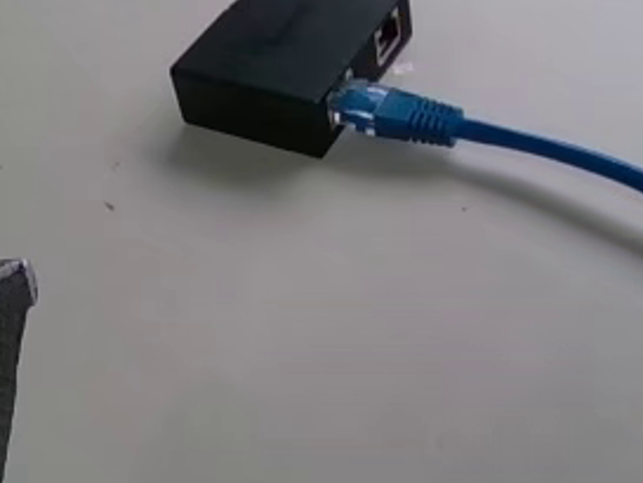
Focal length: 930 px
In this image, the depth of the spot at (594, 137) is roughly 214 mm.
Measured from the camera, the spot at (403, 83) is 239 mm away.
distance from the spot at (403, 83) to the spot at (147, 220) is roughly 75 mm
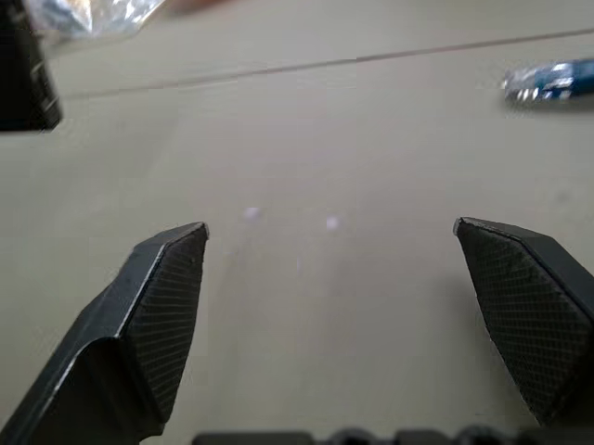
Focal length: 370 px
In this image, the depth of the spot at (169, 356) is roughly 70 mm.
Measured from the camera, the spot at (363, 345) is 99 mm away.
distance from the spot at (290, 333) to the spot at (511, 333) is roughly 56 mm
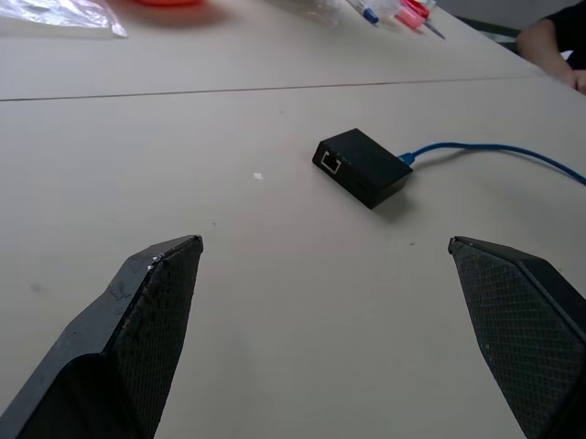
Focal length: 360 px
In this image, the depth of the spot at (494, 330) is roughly 79 mm.
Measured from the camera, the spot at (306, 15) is 441 mm away.
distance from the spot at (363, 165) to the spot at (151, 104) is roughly 140 mm
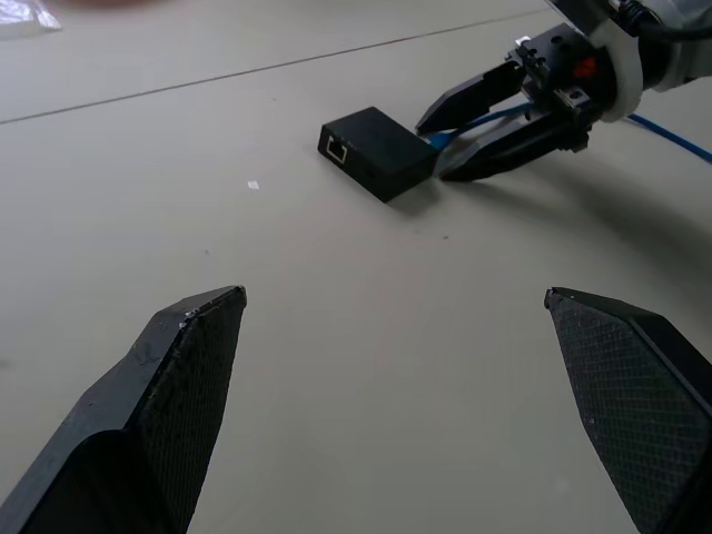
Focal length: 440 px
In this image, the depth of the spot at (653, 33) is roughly 219 mm.
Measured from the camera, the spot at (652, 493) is 64 mm away.
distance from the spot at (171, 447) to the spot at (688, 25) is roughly 287 mm
